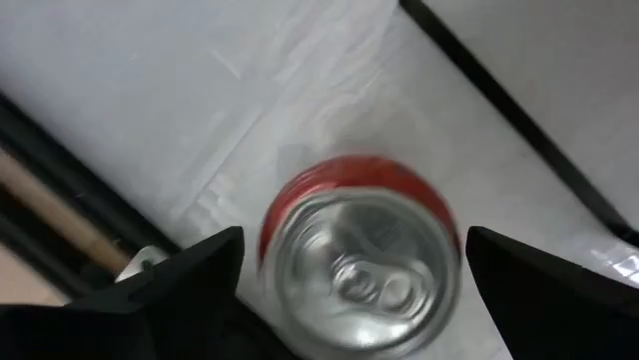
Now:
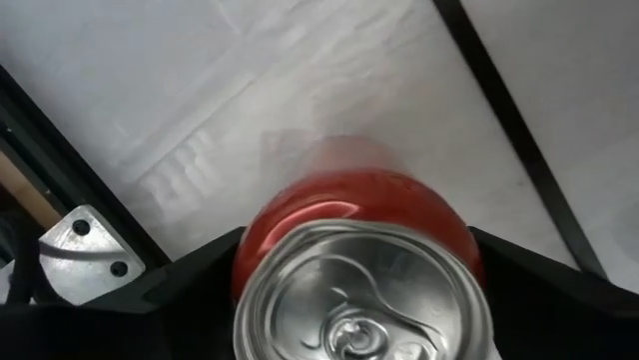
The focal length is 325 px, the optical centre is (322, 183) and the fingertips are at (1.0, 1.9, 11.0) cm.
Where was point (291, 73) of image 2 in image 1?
[296, 100]
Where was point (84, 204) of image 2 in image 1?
[148, 245]
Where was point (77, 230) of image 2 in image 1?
[145, 268]
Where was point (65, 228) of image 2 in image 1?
[134, 268]
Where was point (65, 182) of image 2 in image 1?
[129, 230]
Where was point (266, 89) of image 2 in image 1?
[278, 118]
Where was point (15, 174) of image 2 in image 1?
[87, 233]
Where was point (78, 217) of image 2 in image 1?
[143, 258]
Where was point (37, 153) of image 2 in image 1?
[103, 210]
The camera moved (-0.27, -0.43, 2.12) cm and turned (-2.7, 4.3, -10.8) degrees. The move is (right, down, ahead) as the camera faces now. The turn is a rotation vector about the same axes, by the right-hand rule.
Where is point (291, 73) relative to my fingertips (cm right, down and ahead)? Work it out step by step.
Same point in image 1: (296, 100)
Lens distortion: small
Without the rotation = (296, 100) rotated by (2.7, -4.3, 10.8) degrees = (289, 77)
Parallax in y = 77 − 73 = 4 px, too small to triangulate
Estimated depth ≈ 17.2 cm
Right of the camera = (x − centre x) × depth / focal length = (291 − 322) × 17.2 / 325 = -1.6 cm
Down from the camera = (y − centre y) × depth / focal length = (73 − 183) × 17.2 / 325 = -5.8 cm
Offset = (right, down, depth) − fingertips = (-1.6, -5.8, 17.2) − (1.0, 1.9, 11.0) = (-2.6, -7.7, 6.2) cm
If I closed now, would that point be between the fingertips? no
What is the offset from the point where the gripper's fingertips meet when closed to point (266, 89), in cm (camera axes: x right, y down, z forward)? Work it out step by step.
Same point in image 1: (278, 118)
Lens distortion: small
Without the rotation = (278, 118) rotated by (2.7, -4.3, 10.8) degrees = (267, 92)
Parallax in y = 92 − 89 = 3 px, too small to triangulate
Estimated depth ≈ 17.4 cm
Right of the camera = (x − centre x) × depth / focal length = (266 − 322) × 17.4 / 325 = -3.0 cm
Down from the camera = (y − centre y) × depth / focal length = (89 − 183) × 17.4 / 325 = -5.0 cm
Offset = (right, down, depth) − fingertips = (-3.0, -5.0, 17.4) − (1.0, 1.9, 11.0) = (-4.0, -6.9, 6.4) cm
If I closed now, would that point be between the fingertips? no
